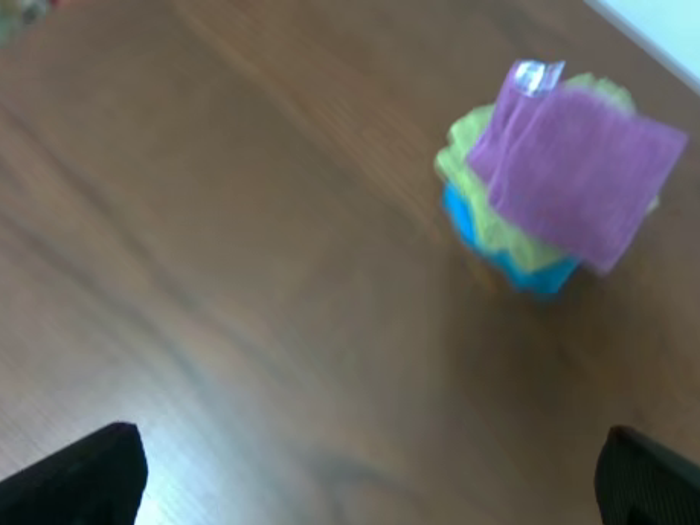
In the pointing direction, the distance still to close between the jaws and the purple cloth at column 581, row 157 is 31 cm.
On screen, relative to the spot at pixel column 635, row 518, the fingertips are higher.
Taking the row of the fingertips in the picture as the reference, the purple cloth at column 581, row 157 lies above it.
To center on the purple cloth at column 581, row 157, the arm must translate right.
